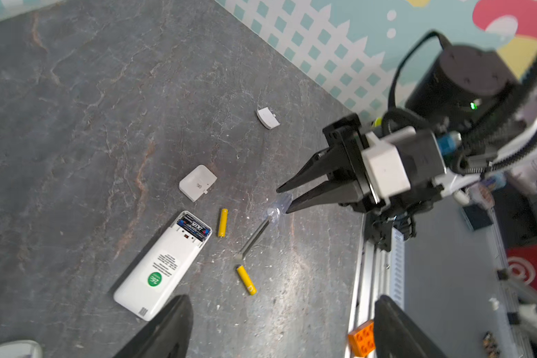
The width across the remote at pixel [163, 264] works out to 5 cm.
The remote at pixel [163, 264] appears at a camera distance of 30 cm.
